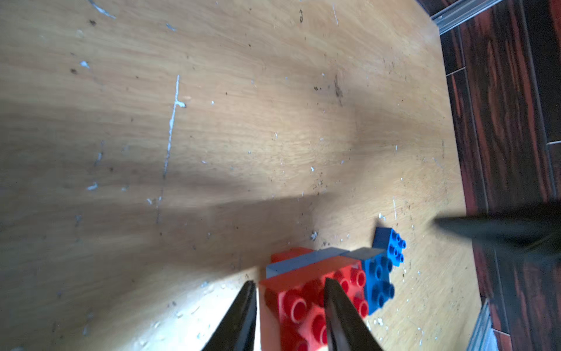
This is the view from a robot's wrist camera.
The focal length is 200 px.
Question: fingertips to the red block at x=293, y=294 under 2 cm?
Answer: yes

